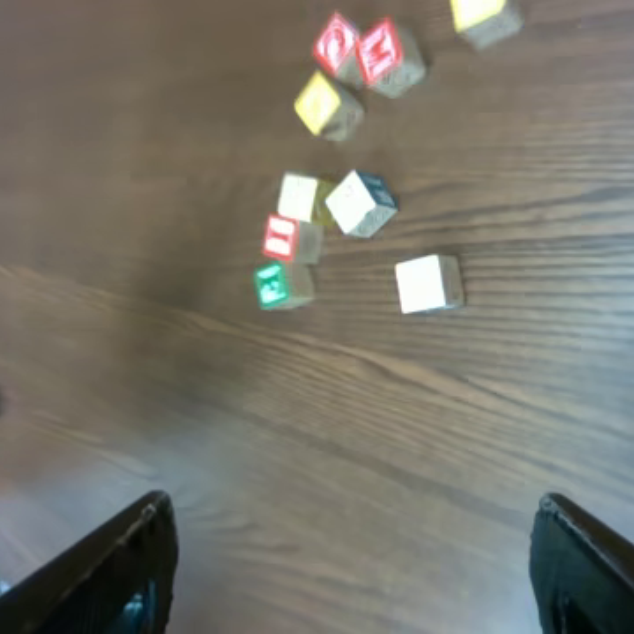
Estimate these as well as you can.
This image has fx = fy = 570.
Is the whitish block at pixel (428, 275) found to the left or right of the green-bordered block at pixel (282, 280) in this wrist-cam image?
right

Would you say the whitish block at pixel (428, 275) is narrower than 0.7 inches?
no

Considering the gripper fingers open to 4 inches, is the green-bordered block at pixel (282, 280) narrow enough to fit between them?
yes

